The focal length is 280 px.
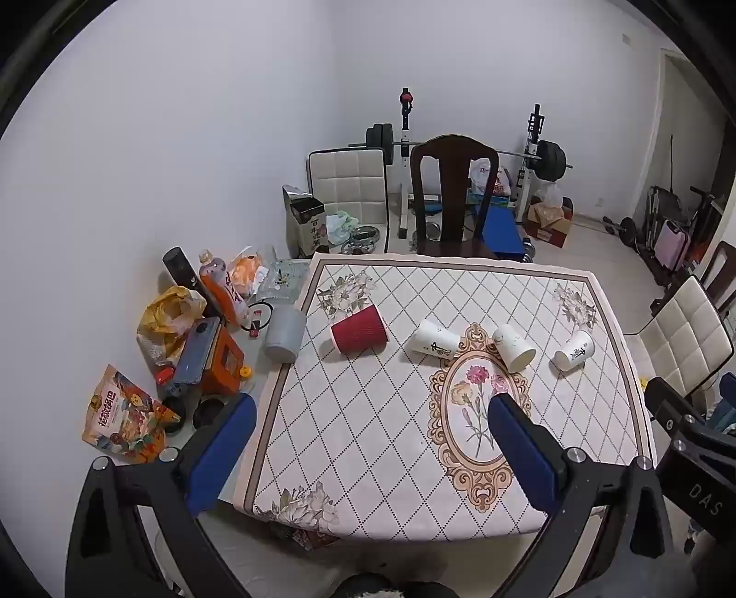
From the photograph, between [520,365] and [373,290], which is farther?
[373,290]

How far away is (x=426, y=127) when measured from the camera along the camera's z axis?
188.9 centimetres

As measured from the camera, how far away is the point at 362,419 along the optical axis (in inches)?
20.29

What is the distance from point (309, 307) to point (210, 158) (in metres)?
0.54

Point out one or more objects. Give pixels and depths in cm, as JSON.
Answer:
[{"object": "grey cylinder", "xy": [285, 334], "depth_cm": 57.8}]

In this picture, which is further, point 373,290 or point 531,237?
point 531,237

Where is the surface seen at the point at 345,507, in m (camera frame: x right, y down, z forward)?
(-0.042, 0.340, 0.404)

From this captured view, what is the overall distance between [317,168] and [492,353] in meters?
1.26

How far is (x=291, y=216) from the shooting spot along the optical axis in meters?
1.19

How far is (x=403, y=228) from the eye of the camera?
2.14m

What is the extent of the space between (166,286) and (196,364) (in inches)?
9.45

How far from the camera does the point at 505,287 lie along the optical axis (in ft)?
2.33

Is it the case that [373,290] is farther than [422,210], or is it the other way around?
[422,210]

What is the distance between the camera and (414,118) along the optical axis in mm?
1840

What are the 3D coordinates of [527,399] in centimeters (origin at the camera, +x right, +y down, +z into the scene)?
(32.7, 18.2, 50.1)

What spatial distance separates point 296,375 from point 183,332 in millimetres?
275

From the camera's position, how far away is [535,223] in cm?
196.4

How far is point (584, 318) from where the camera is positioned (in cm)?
61.6
